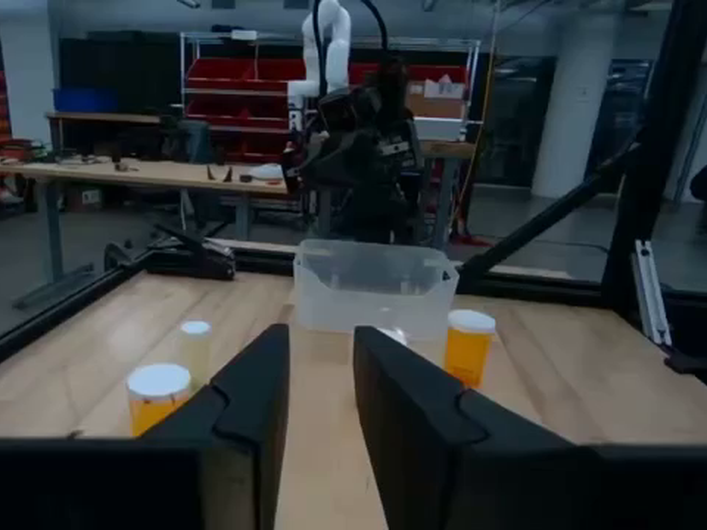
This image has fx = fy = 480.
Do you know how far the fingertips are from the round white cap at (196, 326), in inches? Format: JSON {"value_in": 13.5}
